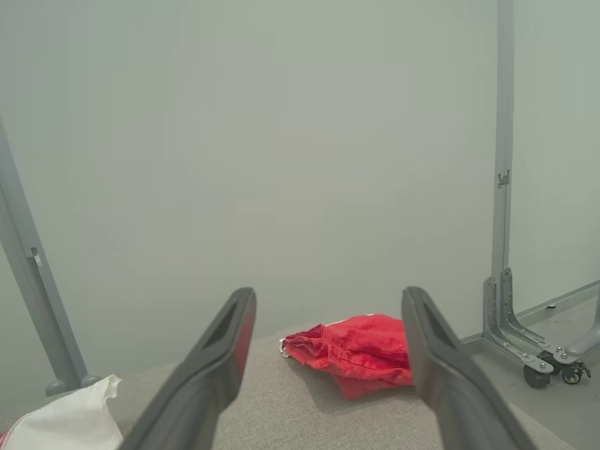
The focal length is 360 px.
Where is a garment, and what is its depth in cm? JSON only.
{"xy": [353, 347], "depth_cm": 34.9}
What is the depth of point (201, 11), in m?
0.617
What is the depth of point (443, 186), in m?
0.861
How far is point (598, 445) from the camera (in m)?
0.697
